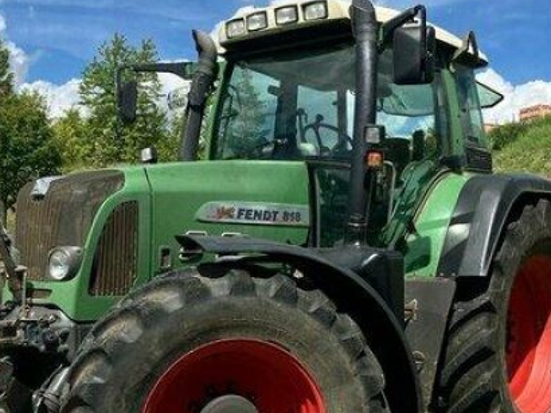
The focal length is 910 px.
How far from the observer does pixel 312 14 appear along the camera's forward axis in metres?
4.72

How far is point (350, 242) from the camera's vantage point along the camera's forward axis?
441 centimetres

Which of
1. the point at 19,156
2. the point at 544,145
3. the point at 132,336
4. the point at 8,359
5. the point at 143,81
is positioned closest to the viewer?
the point at 132,336

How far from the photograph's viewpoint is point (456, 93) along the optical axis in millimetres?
5610

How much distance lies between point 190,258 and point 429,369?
1362 millimetres

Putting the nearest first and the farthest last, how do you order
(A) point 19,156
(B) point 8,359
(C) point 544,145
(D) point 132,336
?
(D) point 132,336 < (B) point 8,359 < (C) point 544,145 < (A) point 19,156

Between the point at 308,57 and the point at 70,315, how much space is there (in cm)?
197

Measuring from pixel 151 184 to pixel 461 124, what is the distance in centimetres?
229

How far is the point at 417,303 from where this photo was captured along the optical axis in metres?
4.66

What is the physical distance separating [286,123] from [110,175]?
1.17m

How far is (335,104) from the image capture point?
15.9 feet

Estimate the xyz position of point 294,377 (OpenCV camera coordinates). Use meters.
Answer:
(0.08, 0.68, 3.57)

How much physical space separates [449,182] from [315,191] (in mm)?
1007

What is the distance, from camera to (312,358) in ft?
11.4

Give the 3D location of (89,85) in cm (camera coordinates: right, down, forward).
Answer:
(-756, -489, 3764)

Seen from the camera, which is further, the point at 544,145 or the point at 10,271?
the point at 544,145

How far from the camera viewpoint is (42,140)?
45.5 m

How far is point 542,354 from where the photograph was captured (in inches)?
220

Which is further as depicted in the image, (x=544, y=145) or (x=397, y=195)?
(x=544, y=145)

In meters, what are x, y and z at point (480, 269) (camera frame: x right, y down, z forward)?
(1.05, 0.32, 4.64)

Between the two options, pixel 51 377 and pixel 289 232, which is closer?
pixel 51 377

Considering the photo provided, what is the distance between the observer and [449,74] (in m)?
5.56

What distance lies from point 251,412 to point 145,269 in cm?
98
